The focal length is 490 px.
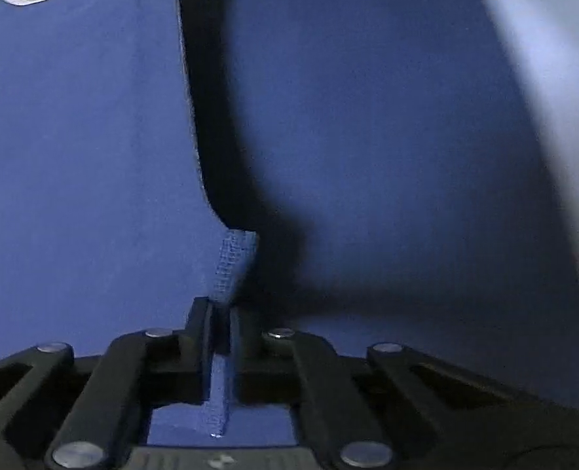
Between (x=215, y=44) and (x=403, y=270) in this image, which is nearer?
(x=403, y=270)

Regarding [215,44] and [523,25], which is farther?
[215,44]

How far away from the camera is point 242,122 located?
0.730ft

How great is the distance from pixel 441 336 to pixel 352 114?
97 mm

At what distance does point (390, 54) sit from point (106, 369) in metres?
0.173

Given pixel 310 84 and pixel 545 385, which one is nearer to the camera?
pixel 545 385

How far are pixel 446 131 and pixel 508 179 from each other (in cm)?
3.1

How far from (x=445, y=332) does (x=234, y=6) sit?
7.94 inches

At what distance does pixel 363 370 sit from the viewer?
3.77 inches

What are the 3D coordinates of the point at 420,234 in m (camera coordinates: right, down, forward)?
(0.048, 0.000, 0.173)

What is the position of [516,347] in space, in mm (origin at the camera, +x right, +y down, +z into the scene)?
(76, 38, 147)

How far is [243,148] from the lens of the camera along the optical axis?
0.713 ft

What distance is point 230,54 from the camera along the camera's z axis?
239 mm

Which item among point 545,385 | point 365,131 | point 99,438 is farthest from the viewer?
point 365,131

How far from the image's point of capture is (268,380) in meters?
0.099

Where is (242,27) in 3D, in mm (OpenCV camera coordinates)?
(-23, -110, 242)

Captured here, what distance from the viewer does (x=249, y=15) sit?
24.2 centimetres

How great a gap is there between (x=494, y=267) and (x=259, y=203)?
9.9 centimetres

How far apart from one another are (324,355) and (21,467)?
6.2 centimetres

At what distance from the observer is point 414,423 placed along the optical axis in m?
0.075

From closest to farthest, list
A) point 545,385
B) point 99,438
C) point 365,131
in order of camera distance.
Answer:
point 99,438 → point 545,385 → point 365,131

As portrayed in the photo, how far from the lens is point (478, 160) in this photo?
171 millimetres

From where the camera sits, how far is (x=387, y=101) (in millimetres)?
193
